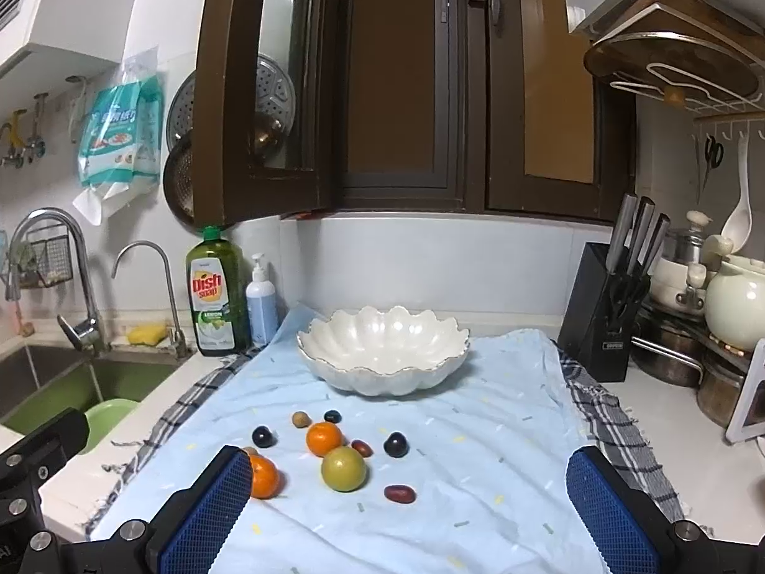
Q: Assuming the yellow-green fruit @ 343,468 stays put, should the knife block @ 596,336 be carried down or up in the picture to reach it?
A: Down
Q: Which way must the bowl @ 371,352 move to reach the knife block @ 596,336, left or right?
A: Right
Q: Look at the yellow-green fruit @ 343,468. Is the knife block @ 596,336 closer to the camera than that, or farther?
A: Farther
